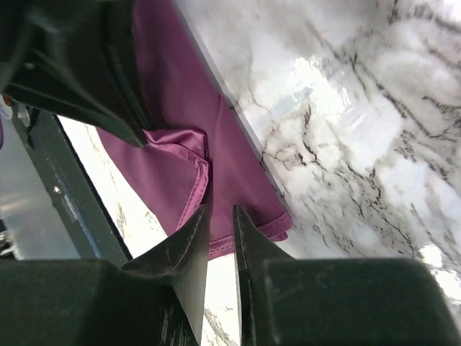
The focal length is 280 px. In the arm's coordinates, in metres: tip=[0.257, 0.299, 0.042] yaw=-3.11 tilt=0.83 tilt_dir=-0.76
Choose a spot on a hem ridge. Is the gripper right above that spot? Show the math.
Hem ridge: at (201, 179)
Where the gripper would land: (238, 202)
Gap right in the image: about -0.028 m
Gap up in the image: about 0.008 m
Image right, in the arm's axes = (cos(yaw), sin(yaw)) = (cos(-3.11), sin(-3.11)) = (-1.000, -0.032)
Image up, in the arm's axes = (-sin(yaw), cos(yaw)) = (0.032, -1.000)
Move = gap right * image right + gap up * image up = -0.028 * (-1.000, -0.032) + 0.008 * (0.032, -1.000) = (0.028, -0.007) m
New position = tip + move = (0.257, 0.299) + (0.028, -0.007) = (0.285, 0.292) m
Distance to move = sqrt(0.028^2 + (-0.007)^2) = 0.029 m
Lined up (within 0.02 m)? 0.029 >= 0.02, so no
